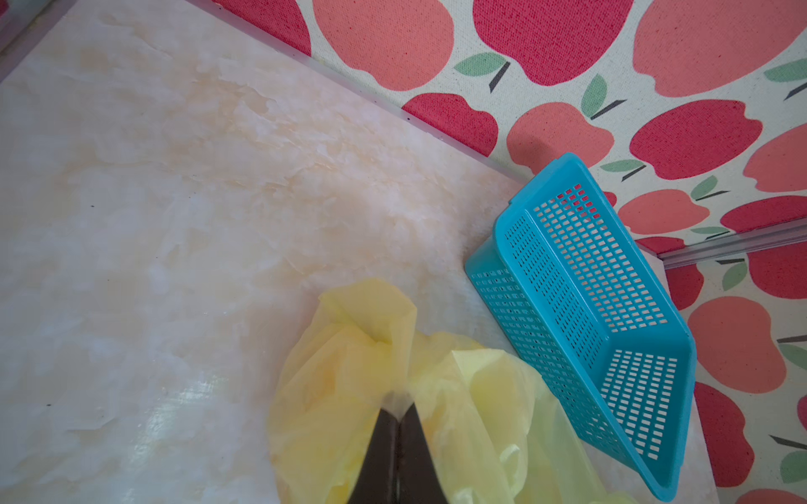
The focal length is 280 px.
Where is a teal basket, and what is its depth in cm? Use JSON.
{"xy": [570, 289], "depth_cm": 50.0}
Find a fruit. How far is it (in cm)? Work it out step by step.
Pixel: (391, 39)
Edges: (331, 45), (452, 45)
Span in pixels = 452 - 331 = 121 px
Physical span ~ 16.8 cm
Distance = focal length * physical span / span in pixels = 280 * 16.8 / 121 = 38.9 cm
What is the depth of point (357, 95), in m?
0.408
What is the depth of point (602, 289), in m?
0.482
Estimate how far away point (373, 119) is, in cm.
40.7
